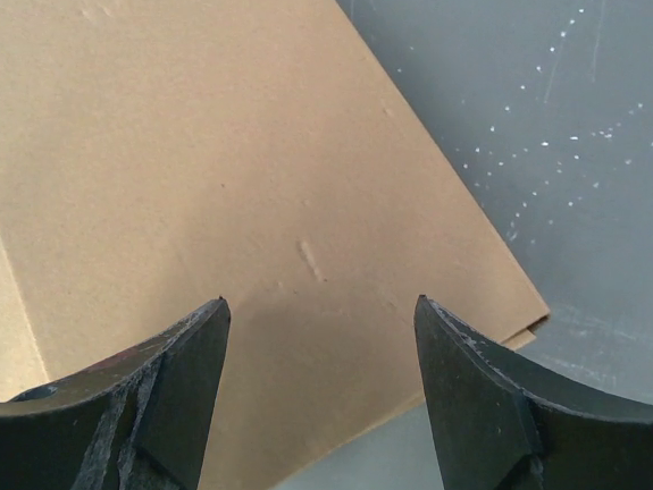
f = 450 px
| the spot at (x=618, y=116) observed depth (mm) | 247 |
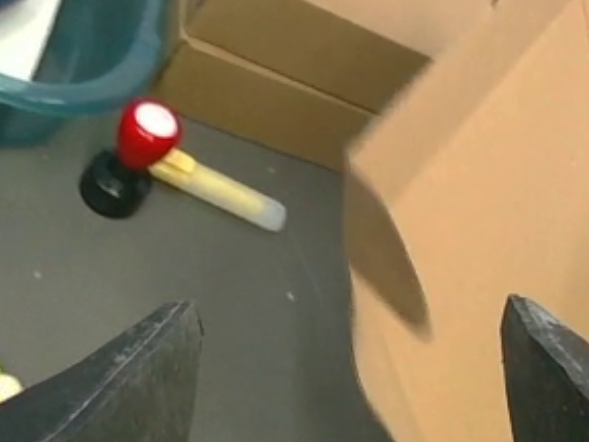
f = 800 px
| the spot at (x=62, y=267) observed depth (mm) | 467 |
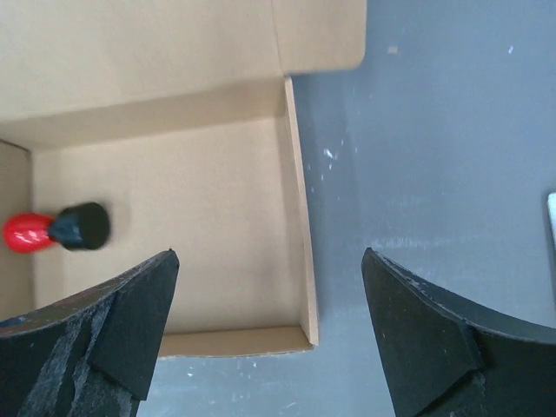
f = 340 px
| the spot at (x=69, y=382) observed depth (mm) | 71 |
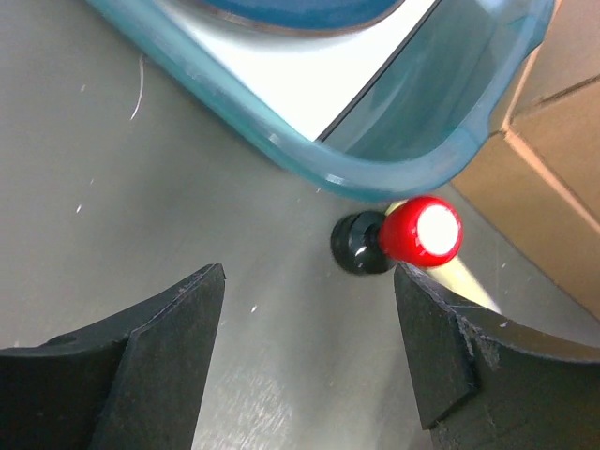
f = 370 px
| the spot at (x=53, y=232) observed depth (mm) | 177 |
